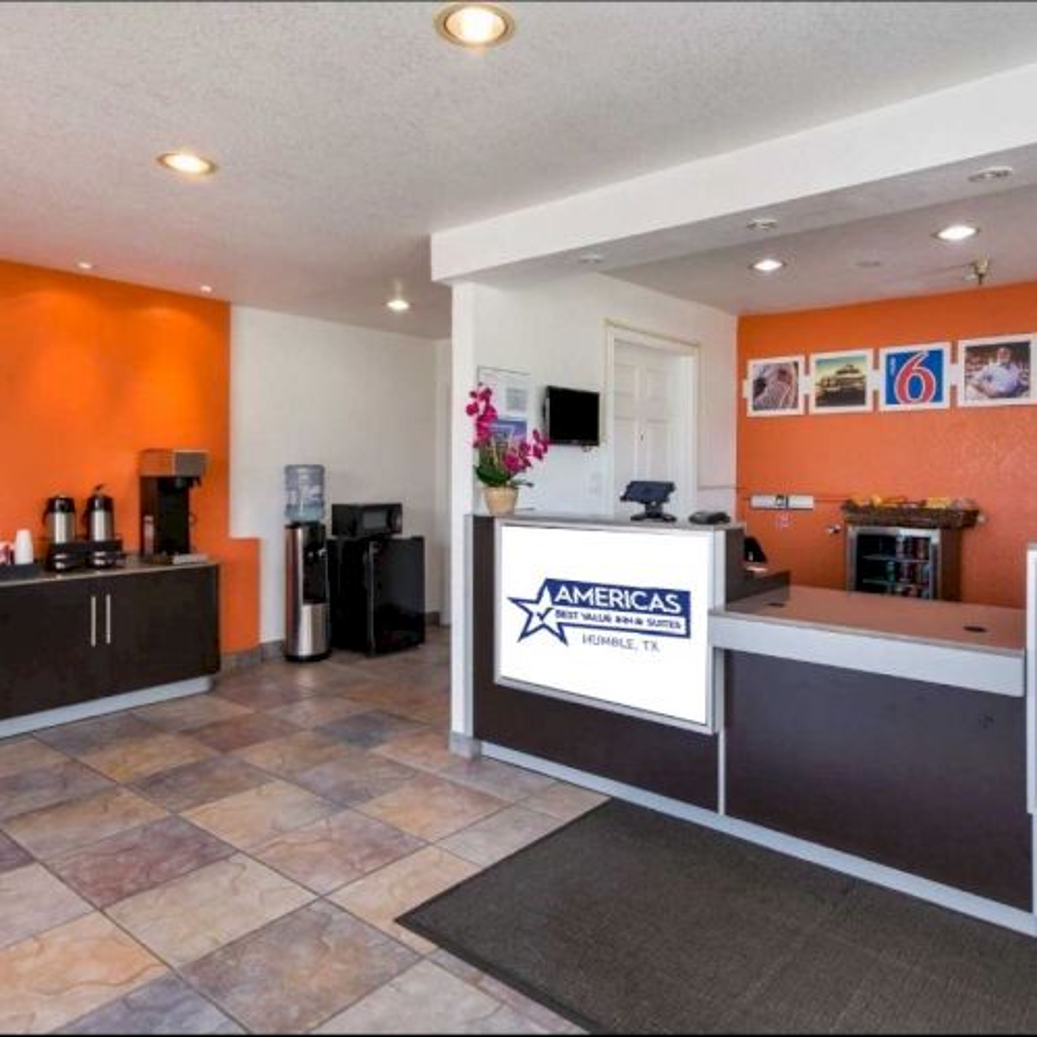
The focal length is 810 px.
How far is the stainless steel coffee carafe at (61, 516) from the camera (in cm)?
476.2
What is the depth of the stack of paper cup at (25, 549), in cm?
445.3
